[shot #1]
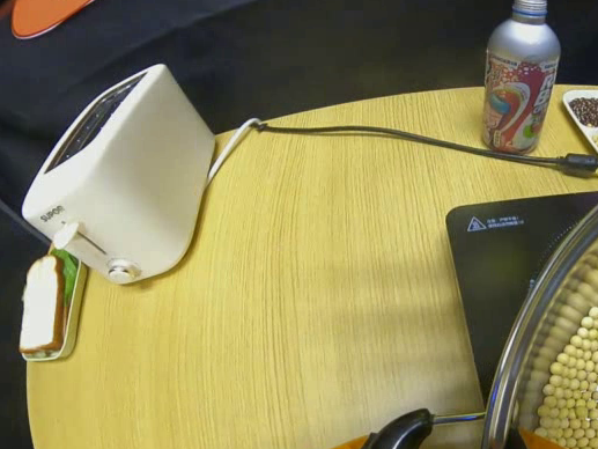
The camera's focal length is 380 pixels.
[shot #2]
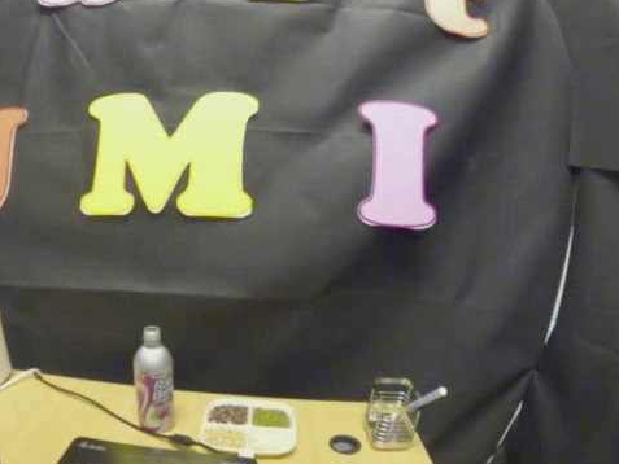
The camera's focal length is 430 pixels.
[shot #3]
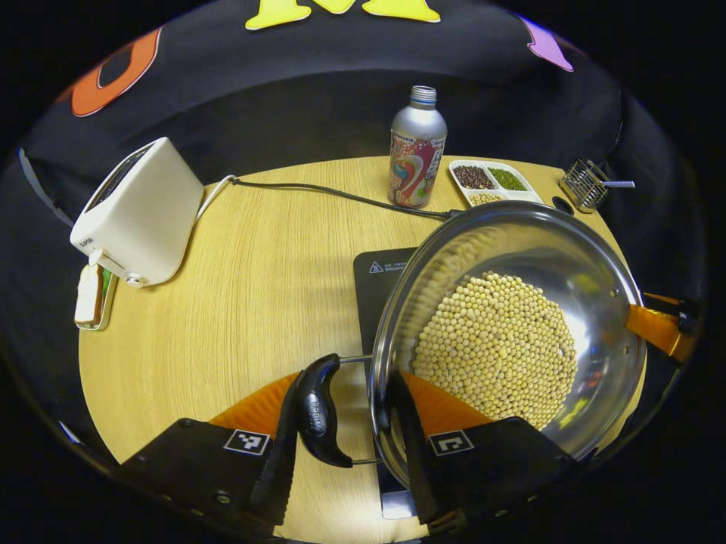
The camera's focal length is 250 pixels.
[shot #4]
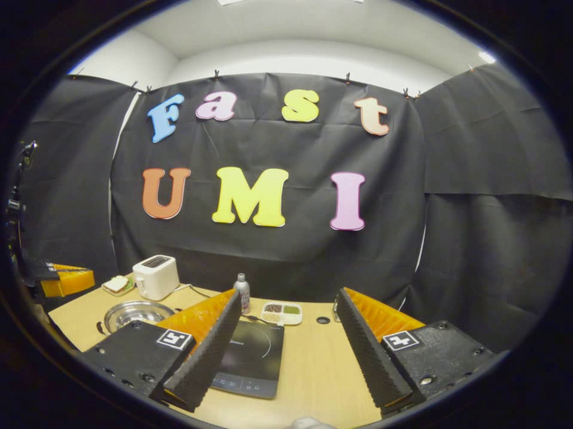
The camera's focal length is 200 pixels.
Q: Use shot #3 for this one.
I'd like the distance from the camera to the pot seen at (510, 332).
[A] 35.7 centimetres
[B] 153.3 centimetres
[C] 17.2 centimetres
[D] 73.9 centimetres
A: [C] 17.2 centimetres
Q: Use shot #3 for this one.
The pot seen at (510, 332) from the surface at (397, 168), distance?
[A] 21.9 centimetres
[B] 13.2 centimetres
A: [A] 21.9 centimetres
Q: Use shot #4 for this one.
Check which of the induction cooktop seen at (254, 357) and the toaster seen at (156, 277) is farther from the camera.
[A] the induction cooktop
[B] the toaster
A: [B] the toaster
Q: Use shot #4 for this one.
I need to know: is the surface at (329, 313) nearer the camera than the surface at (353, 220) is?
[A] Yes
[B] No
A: [A] Yes
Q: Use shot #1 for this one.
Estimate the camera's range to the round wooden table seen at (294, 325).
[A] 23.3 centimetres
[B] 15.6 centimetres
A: [A] 23.3 centimetres
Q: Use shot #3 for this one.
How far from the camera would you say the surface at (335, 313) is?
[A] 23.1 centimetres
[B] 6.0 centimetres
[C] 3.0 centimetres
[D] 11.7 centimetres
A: [A] 23.1 centimetres
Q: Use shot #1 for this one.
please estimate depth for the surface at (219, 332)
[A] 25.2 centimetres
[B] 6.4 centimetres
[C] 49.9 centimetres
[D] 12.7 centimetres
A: [A] 25.2 centimetres
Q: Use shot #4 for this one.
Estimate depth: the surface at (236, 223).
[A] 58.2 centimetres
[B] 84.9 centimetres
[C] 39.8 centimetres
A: [B] 84.9 centimetres
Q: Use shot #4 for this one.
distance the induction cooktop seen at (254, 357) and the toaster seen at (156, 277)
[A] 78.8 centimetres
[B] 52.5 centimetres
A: [B] 52.5 centimetres
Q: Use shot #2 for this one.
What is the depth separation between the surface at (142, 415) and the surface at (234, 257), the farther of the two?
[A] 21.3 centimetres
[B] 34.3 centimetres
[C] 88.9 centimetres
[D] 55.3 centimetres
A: [A] 21.3 centimetres
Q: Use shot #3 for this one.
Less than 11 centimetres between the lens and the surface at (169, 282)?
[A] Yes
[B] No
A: [B] No
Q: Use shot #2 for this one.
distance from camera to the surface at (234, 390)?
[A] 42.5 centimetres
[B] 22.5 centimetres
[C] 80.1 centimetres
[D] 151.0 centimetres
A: [C] 80.1 centimetres
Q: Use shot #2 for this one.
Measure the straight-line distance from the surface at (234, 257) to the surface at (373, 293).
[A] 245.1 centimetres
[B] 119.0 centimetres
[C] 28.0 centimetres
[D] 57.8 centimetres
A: [C] 28.0 centimetres
